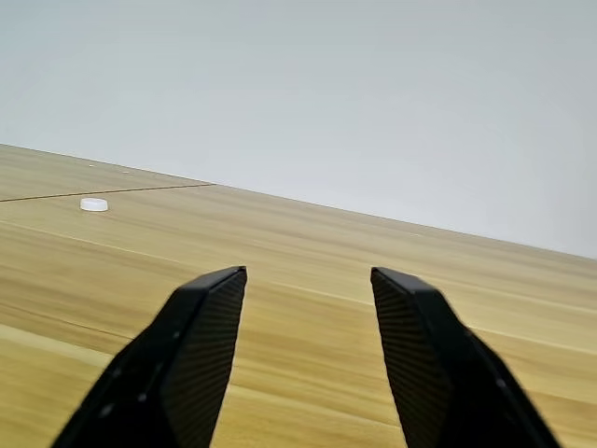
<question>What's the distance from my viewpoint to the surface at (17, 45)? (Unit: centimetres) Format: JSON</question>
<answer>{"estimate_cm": 60}</answer>
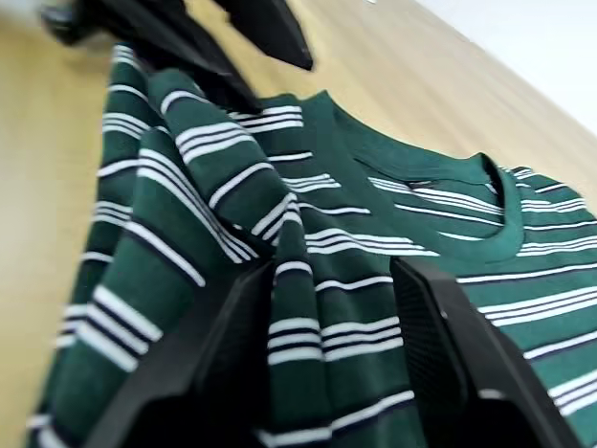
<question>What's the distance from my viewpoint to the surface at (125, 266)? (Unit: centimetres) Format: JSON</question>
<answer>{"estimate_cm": 9}</answer>
